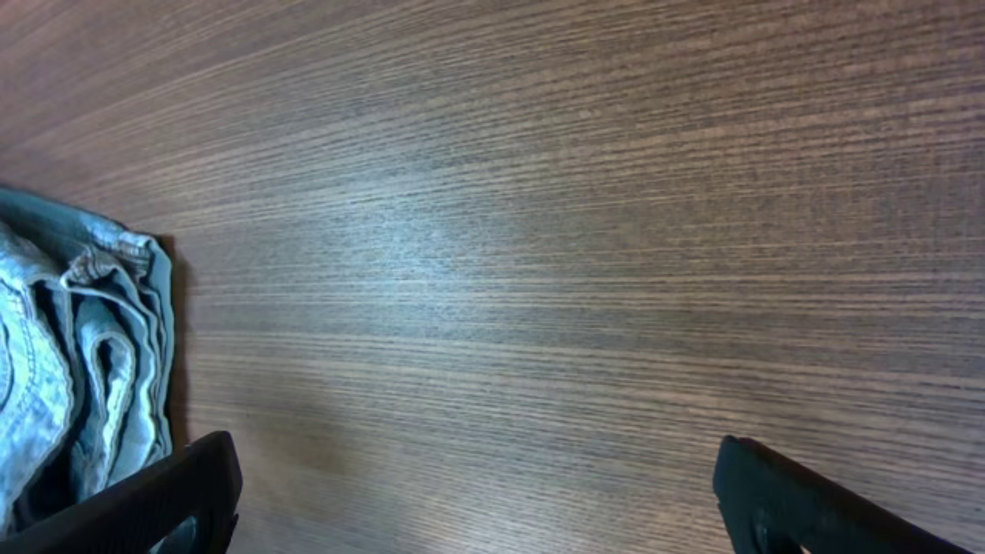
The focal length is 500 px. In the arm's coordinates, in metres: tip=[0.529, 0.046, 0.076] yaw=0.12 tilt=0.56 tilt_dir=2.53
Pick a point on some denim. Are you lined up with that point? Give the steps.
Denim: at (83, 268)
Spot straight below the gripper: (594, 362)
Gap right in the picture ≈ -0.271 m
Gap up in the picture ≈ 0.027 m
Picture right, in the arm's axes = (cos(yaw), sin(yaw)) = (cos(0.12), sin(0.12)) = (0.993, 0.120)
Picture up, in the arm's axes = (-sin(yaw), cos(yaw)) = (-0.120, 0.993)
Move = gap right × picture right + gap up × picture up = -0.271 × (0.993, 0.120) + 0.027 × (-0.120, 0.993) = (-0.272, -0.006) m
Goal = tip + move = (0.529, 0.046) + (-0.272, -0.006) = (0.257, 0.040) m
Distance to move = √((-0.272)² + (-0.006)²) = 0.272 m
Lined up (within 0.02 m)? 0.272 ≥ 0.02, so no
